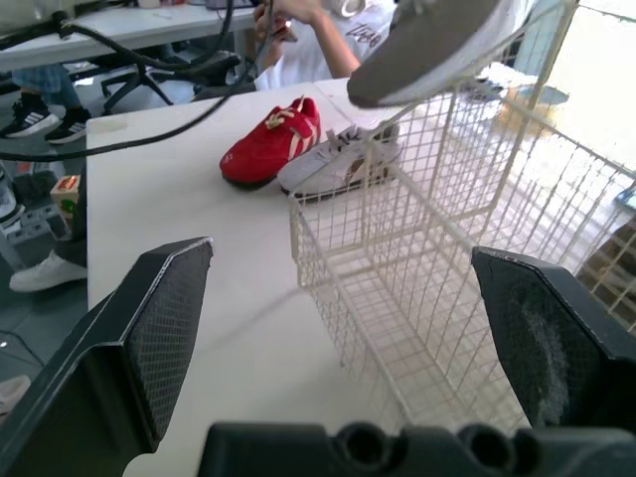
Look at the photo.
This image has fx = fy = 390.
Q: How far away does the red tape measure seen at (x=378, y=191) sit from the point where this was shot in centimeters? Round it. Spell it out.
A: Not visible
